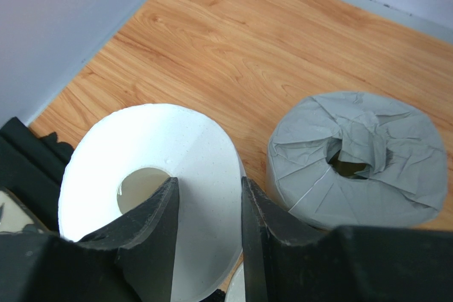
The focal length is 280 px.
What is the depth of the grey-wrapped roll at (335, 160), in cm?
17.8
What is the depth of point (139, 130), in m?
0.161
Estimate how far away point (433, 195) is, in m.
0.168
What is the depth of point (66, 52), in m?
0.428
